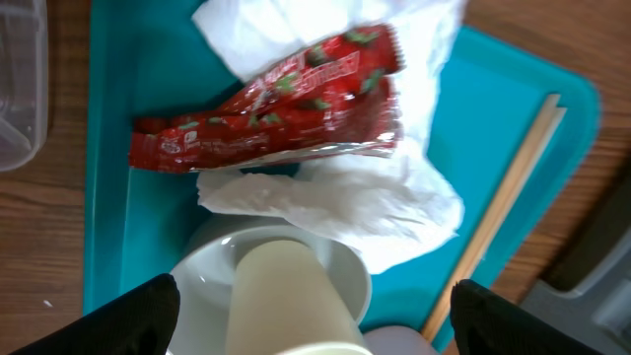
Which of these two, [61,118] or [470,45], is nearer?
[61,118]

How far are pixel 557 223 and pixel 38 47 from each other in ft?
1.253

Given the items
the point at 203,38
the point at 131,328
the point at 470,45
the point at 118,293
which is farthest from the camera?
the point at 118,293

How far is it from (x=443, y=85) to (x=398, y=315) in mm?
207

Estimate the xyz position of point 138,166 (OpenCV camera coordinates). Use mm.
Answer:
(-80, -6, 143)

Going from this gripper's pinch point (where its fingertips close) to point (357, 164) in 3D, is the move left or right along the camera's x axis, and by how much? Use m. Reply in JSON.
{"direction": "right", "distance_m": 0.023}

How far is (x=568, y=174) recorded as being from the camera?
231mm

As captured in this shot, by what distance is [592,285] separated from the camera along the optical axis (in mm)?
281

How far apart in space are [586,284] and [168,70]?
370 millimetres

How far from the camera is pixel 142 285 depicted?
82 millimetres

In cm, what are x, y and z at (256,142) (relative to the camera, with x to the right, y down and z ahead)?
(-2.8, -1.7, 14.8)

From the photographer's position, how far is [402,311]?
29.1 centimetres

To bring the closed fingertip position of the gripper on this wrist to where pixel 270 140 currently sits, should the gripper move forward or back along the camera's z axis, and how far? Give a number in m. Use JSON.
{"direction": "forward", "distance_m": 0.055}

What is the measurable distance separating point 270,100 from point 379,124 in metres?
0.052

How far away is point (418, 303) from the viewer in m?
0.291

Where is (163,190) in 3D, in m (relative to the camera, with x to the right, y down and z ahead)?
(-0.087, 0.007, 0.182)

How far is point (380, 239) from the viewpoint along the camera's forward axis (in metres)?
0.157

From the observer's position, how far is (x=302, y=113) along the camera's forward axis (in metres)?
0.153

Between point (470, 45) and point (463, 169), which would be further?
point (463, 169)

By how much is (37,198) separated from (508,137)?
290 millimetres

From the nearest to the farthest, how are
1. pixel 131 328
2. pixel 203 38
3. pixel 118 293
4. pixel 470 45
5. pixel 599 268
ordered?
pixel 131 328, pixel 203 38, pixel 470 45, pixel 118 293, pixel 599 268

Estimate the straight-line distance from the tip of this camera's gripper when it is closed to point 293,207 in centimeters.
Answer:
5.6

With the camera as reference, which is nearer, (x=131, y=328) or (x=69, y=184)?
(x=131, y=328)

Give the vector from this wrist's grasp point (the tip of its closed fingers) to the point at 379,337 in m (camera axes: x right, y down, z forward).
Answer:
(0.056, 0.107, 0.186)

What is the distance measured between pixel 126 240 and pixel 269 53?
0.140 metres

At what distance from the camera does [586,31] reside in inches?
7.82

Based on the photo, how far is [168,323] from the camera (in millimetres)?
89
